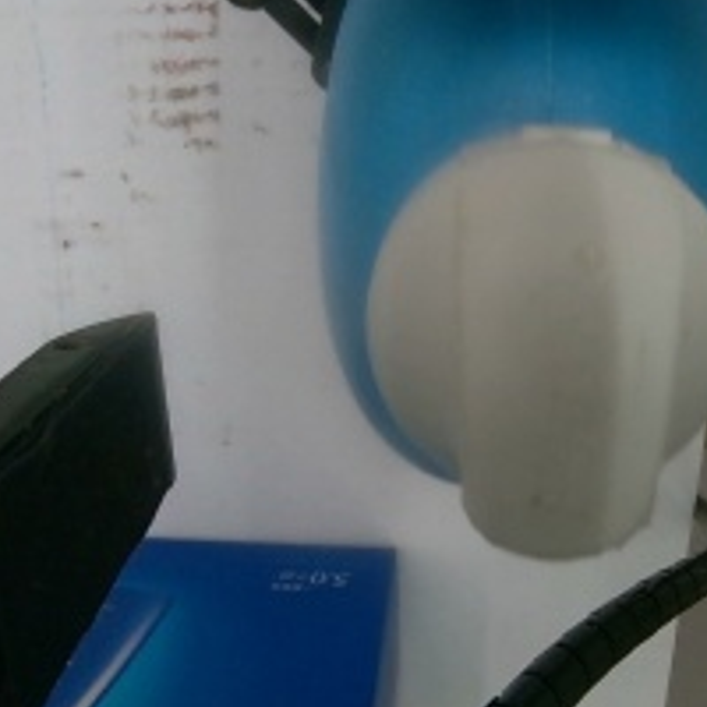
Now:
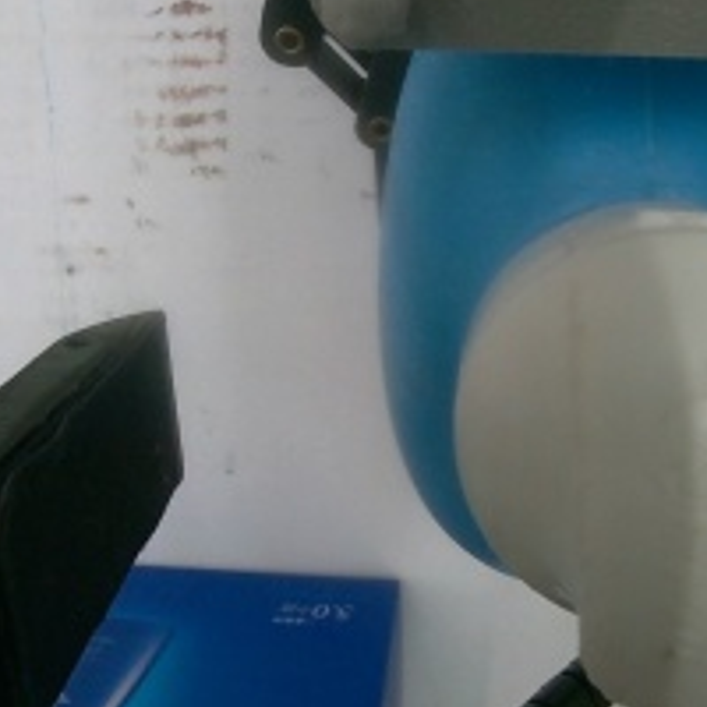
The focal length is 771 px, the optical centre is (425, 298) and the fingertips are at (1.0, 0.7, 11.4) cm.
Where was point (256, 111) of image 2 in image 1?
[248, 83]
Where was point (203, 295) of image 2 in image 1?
[199, 267]
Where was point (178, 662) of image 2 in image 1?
[177, 630]
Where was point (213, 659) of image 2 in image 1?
[212, 624]
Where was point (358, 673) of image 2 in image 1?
[355, 637]
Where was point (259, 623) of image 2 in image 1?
[257, 591]
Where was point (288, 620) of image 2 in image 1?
[286, 587]
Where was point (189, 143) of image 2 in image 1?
[182, 115]
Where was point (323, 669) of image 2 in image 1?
[319, 637]
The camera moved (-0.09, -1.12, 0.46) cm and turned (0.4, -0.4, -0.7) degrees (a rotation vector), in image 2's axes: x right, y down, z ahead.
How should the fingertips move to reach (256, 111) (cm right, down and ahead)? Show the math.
Same point in image 1: (248, 83)
Lens distortion: small
With the camera's turn undone = (248, 83) rotated by (-0.4, 0.4, 0.7) degrees = (257, 87)
Disparity in y = 87 - 111 = -24 px
Pixels from centre = 87 - 298 = -211 px
Depth = (focal length * move down - pixels from centre * move ahead) / disparity = (771 * (-1.12) - (-211) * 0.46) / (-24) = (-863.52 - (-97.06)) / (-24) = -766.46 / (-24) = 31.9 cm
Right of the camera = (x - centre x) * depth / focal length = (256 - 425) * 31.9 / 771 = -7.0 cm
Down from the camera = (y - centre y) * depth / focal length = (111 - 298) * 31.9 / 771 = -7.7 cm
Offset = (right, down, depth) - fingertips = (-7.0, -7.7, 31.9) - (1.0, 0.7, 11.4) = (-8.0, -8.4, 20.5) cm
Between the fingers? no
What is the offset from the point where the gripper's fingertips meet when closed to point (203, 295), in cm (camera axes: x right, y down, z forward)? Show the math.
Same point in image 1: (199, 267)
Lens distortion: small
With the camera's turn undone = (199, 267) rotated by (-0.4, 0.4, 0.7) degrees = (205, 270)
Disparity in y = 270 - 295 = -25 px
Pixels from centre = 270 - 298 = -28 px
Depth = (focal length * move down - pixels from centre * move ahead) / disparity = (771 * (-1.12) - (-28) * 0.46) / (-25) = (-863.52 - (-12.88)) / (-25) = -850.64 / (-25) = 34.0 cm
Right of the camera = (x - centre x) * depth / focal length = (203 - 425) * 34.0 / 771 = -9.8 cm
Down from the camera = (y - centre y) * depth / focal length = (295 - 298) * 34.0 / 771 = -0.1 cm
Offset = (right, down, depth) - fingertips = (-9.8, -0.1, 34.0) - (1.0, 0.7, 11.4) = (-10.8, -0.8, 22.6) cm
Between the fingers? no
